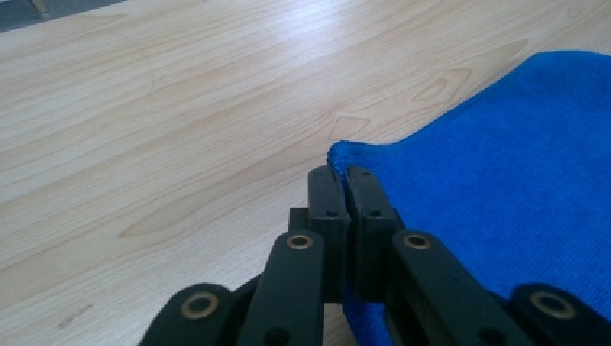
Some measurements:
> How much deeper does the surface at <320, 113> sit in the image than the surface at <119, 187> in millimeters? Digits only.
35
> How much deeper does the surface at <220, 89> sit in the image than the blue cloth located at <519, 188> in millimeters? Digits only.
32
> How much deeper does the surface at <249, 115> sit in the image than the surface at <310, 261> in millimeters? Digits only.
133
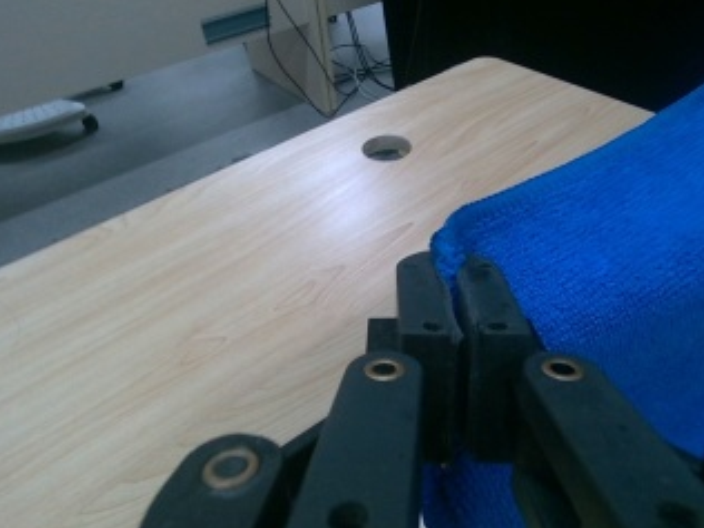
> How much deeper does the surface at <286, 235> sit in the image than the surface at <315, 326> in millimeters? Digits only.
70
> How much deeper does the surface at <324, 339> sit in the image than the blue cloth located at <700, 243> in millimeters? Digits only.
200
